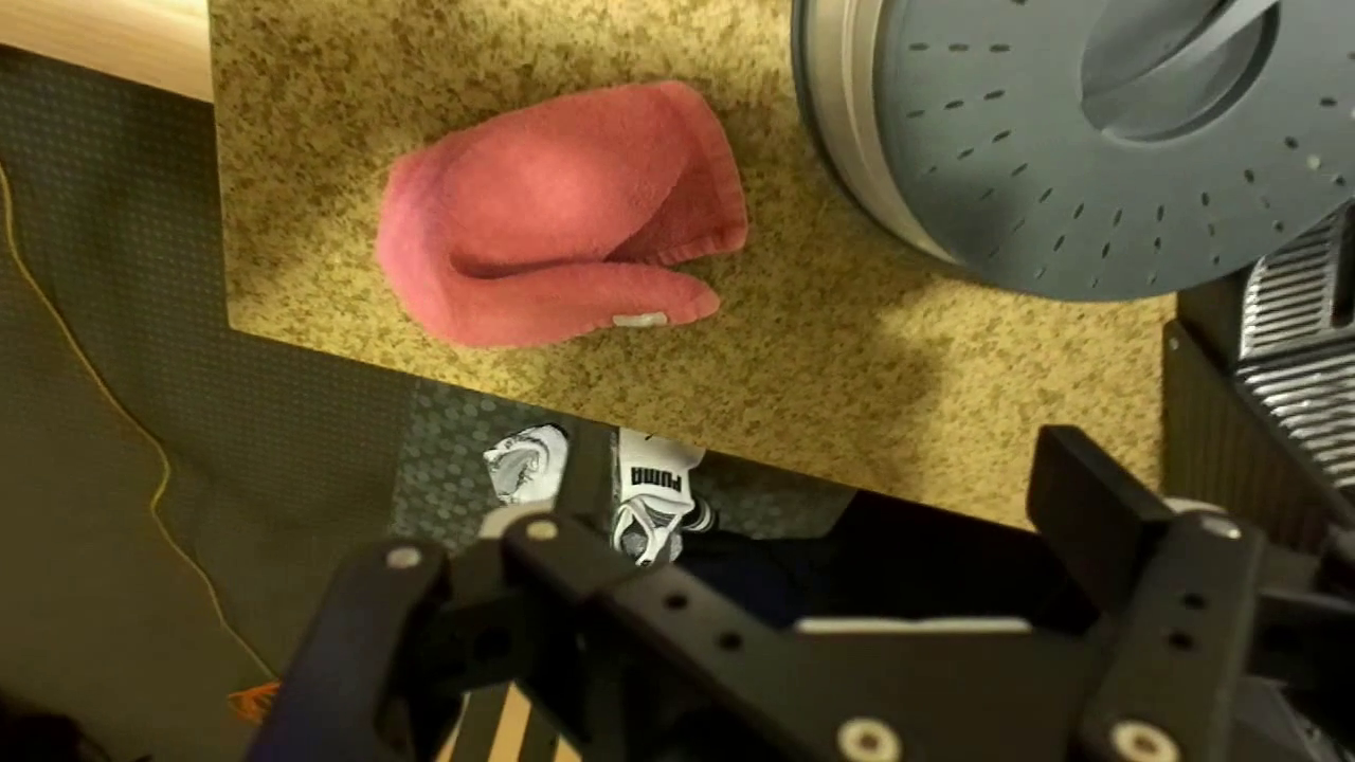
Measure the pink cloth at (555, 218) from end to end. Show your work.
Physical size ≈ 17.9 cm
Edges: (376, 245), (741, 191)
Apparent size = √((741 − 376)² + (245 − 191)²) = 369 px
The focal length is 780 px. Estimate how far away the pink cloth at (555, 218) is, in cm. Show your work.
Distance = focal length × physical size ÷ apparent size = 780 × 17.9 ÷ 369 = 37.8 cm
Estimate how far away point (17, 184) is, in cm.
138.9
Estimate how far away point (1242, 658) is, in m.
0.08
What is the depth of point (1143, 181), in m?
0.31
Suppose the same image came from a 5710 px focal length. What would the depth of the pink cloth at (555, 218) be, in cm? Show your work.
Distance = focal length × physical size ÷ apparent size = 5710 × 17.9 ÷ 369 = 277.0 cm
